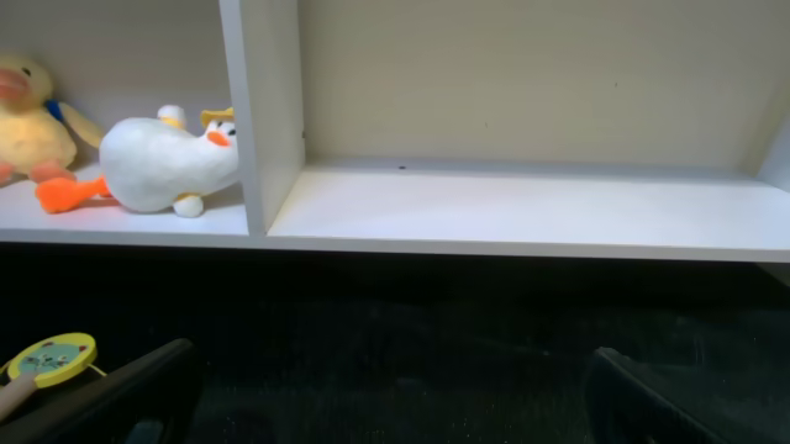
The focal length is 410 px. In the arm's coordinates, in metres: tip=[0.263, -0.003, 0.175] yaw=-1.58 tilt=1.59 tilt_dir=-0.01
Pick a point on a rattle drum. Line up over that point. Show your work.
Rattle drum: pixel (49, 361)
Spot straight below the gripper: below the image
Gap right in the image ≈ -0.245 m
Gap up in the image ≈ 0.130 m
Image right, in the arm's axes = (cos(yaw), sin(yaw)) = (cos(-1.58), sin(-1.58)) = (-0.009, -1.000)
Image up, in the arm's axes = (-sin(yaw), cos(yaw)) = (1.000, -0.009)
Move = gap right * image right + gap up * image up = -0.245 * (-0.009, -1.000) + 0.130 * (1.000, -0.009) = (0.132, 0.244) m
New position = tip + move = (0.263, -0.003) + (0.132, 0.244) = (0.395, 0.241) m
Length of the move = sqrt(0.132^2 + 0.244^2) = 0.277 m
Already lined up (within 0.02 m)? 0.277 >= 0.02, so no
